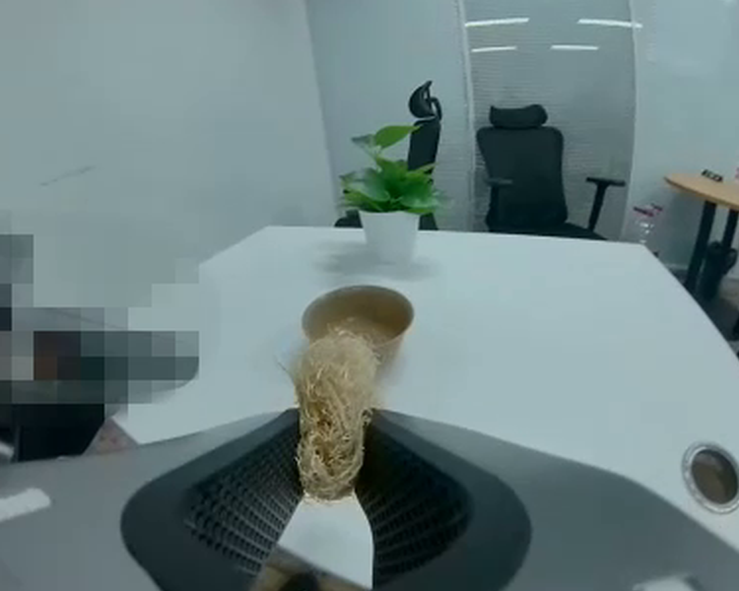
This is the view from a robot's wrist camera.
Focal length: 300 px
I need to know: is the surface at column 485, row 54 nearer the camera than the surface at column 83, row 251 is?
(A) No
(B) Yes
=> A
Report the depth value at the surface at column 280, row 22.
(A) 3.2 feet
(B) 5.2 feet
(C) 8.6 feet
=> B
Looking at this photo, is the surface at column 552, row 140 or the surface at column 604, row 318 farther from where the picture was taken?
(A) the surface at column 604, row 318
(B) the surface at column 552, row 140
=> B
